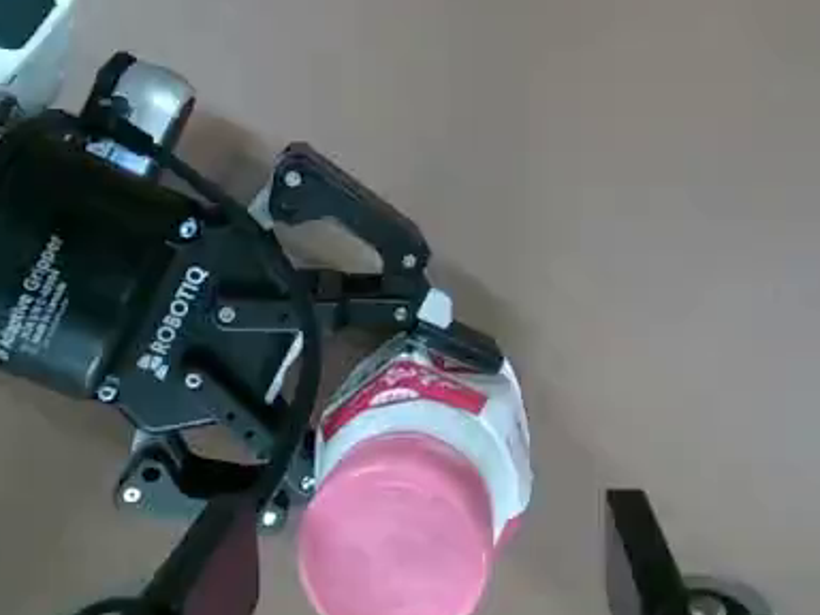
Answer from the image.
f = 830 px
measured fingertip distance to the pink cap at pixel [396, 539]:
1.5 cm
